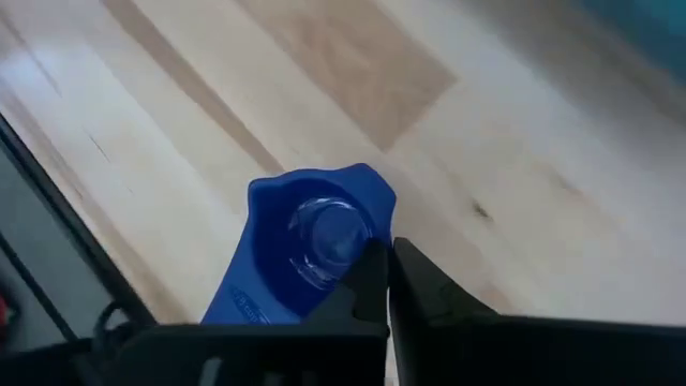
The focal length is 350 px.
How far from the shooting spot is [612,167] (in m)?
0.131

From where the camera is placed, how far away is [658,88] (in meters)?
0.123

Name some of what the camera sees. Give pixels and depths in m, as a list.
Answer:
- blue cup (306, 241): 0.140 m

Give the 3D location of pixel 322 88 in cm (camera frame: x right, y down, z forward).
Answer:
(-1.2, -5.1, 16.5)

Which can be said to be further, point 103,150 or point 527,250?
point 103,150

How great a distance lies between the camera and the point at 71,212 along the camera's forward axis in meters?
0.232

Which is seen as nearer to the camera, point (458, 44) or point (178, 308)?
point (458, 44)

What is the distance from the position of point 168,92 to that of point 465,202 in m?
0.171

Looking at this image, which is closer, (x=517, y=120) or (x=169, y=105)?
(x=517, y=120)

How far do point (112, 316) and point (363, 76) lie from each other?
21.6cm

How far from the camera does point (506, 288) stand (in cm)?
14.8

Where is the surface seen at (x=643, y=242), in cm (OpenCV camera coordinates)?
(11.2, 1.8, 13.0)

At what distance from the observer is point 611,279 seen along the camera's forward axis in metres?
0.135

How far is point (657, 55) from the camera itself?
12.2cm

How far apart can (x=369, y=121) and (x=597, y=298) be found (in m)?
0.119

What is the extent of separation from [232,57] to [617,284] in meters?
0.202

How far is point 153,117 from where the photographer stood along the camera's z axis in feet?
0.662

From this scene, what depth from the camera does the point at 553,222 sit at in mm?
139
